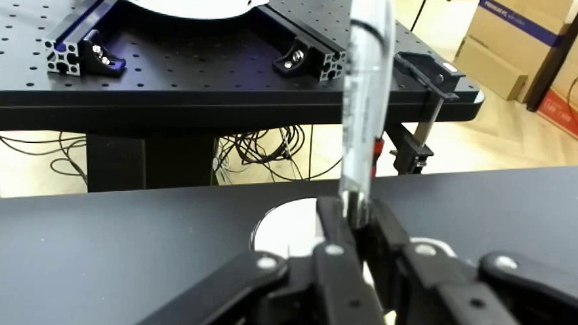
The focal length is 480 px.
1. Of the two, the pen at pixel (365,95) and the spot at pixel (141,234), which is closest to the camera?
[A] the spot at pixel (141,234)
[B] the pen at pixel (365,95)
B
